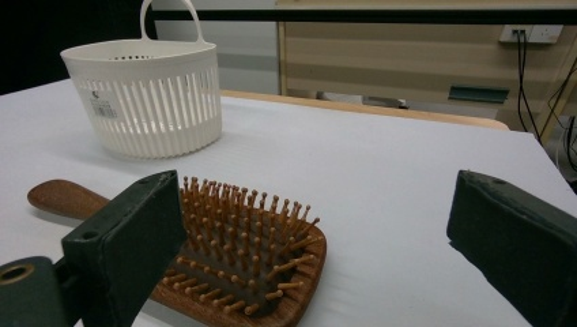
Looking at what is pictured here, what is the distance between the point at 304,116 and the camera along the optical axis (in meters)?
0.405

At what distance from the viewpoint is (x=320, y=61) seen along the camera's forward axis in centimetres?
143.6

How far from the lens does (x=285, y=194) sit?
248mm

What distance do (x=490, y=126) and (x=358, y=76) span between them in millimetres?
1040

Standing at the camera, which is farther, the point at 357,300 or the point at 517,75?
the point at 517,75

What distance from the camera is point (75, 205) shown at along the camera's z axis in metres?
0.215

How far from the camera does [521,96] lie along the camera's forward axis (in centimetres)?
119.0

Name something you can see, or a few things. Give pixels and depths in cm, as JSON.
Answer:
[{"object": "hairbrush", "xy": [232, 251], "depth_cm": 16.3}]

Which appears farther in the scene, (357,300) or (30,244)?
(30,244)

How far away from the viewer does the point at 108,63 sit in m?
0.250

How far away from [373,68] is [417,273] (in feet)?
4.347

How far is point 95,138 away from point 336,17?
91.9 cm

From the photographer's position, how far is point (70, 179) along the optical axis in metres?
0.275

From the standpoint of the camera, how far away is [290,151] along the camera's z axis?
12.31 inches

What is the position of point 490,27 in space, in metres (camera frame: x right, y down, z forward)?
(0.776, -0.518, 1.122)

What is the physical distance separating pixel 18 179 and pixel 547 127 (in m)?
1.638

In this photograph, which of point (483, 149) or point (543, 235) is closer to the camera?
point (543, 235)

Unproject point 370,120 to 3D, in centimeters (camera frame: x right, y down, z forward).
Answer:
(10.8, -5.6, 38.6)
